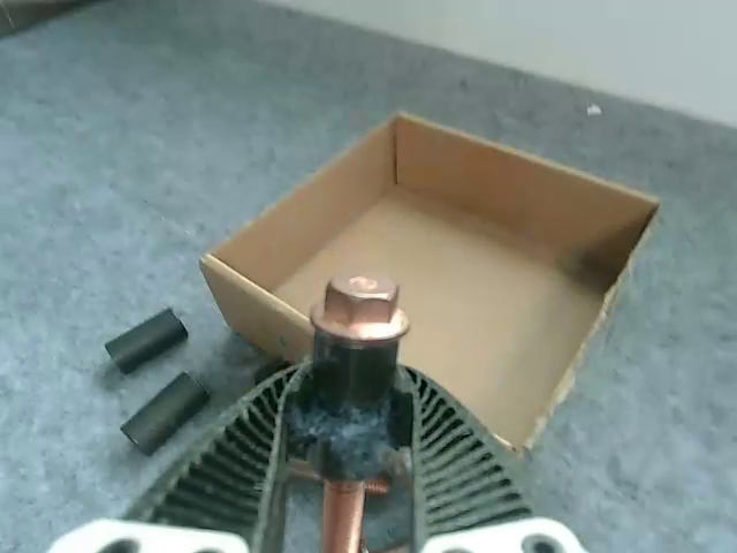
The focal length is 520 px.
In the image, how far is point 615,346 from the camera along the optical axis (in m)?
0.251

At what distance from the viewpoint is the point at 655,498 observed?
203mm

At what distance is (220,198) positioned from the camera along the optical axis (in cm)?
33.8

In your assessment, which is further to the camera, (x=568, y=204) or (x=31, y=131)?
(x=31, y=131)

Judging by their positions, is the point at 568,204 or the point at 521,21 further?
the point at 521,21

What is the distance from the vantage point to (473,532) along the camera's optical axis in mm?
74

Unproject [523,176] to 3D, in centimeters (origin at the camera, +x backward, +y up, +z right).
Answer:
(-27.6, 5.3, 7.5)

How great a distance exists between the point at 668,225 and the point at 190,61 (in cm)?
41.5

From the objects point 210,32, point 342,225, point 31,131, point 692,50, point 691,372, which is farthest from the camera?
point 210,32

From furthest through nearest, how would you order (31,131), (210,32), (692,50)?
(210,32), (31,131), (692,50)

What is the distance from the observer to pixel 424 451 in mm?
95

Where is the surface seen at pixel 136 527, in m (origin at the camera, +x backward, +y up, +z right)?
(-0.072, -0.035, -0.034)

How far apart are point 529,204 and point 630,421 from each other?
0.121m

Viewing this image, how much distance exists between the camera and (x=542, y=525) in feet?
0.245

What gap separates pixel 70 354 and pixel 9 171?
0.190 meters

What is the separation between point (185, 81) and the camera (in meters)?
0.449

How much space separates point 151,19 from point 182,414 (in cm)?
48.6

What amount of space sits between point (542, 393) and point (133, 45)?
1.625ft

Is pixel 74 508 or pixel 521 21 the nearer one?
pixel 74 508

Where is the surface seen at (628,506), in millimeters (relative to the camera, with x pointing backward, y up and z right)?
(-202, -89, 95)

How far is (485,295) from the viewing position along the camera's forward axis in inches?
10.71

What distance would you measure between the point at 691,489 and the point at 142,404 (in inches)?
9.27

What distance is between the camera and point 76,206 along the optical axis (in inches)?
13.29
